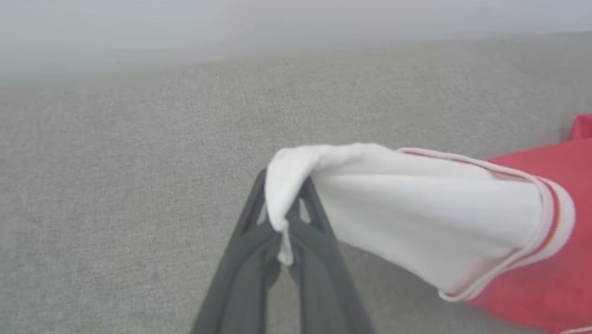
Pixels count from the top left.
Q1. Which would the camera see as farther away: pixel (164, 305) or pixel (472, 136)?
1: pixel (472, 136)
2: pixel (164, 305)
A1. 1

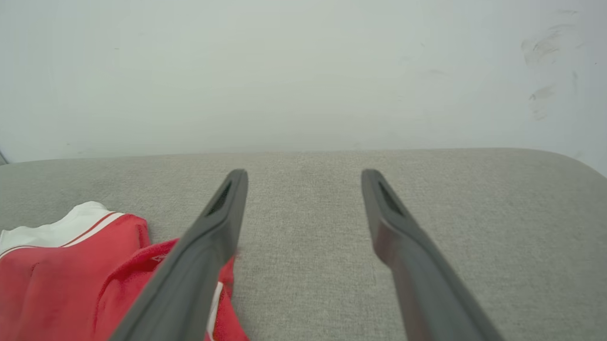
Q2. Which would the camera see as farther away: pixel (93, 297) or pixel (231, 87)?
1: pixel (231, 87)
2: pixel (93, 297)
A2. 1

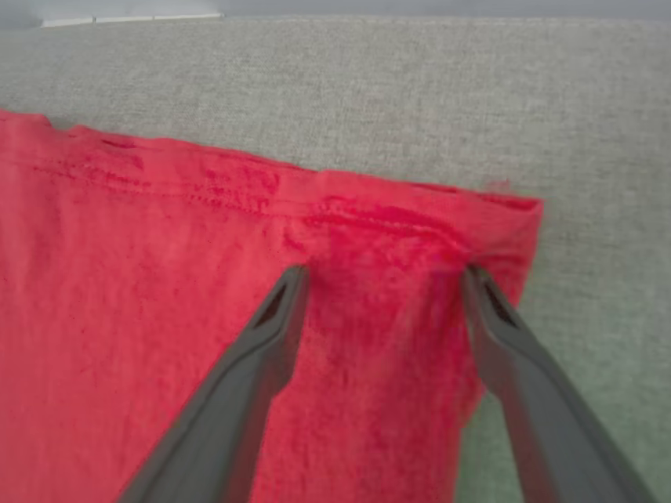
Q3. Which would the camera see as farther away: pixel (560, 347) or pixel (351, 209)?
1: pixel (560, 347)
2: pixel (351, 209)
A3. 2

